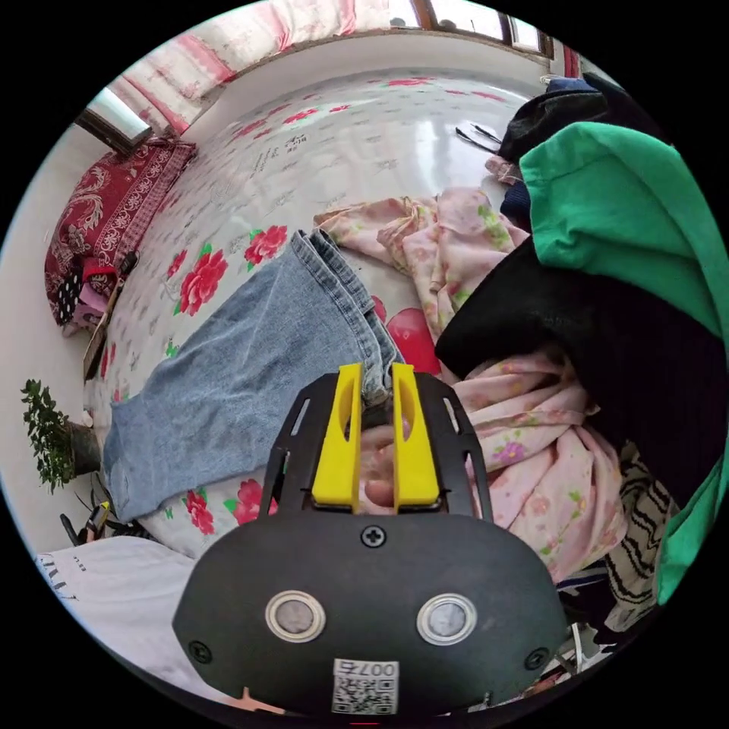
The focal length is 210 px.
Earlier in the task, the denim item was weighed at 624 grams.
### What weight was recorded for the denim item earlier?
The denim item's recorded weight was 624 grams.

### depth from camera for pixel column 258, row 465
Report lengths in cm.
32.8 centimeters

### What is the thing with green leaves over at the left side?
It is a small potted plant.

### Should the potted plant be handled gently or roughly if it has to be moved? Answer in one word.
Gently

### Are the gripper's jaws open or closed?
Open, with a gap

